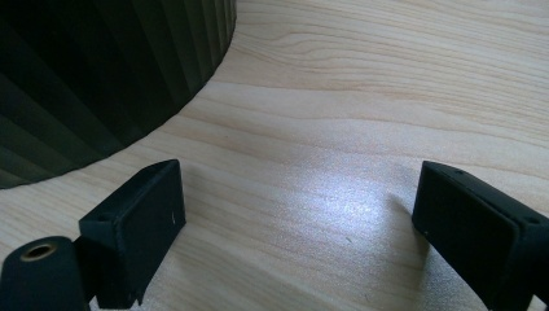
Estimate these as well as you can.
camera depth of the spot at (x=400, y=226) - 9.9 cm
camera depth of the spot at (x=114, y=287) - 6.0 cm
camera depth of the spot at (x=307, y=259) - 9.3 cm
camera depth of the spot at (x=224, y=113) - 12.1 cm
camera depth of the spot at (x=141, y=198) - 6.5 cm
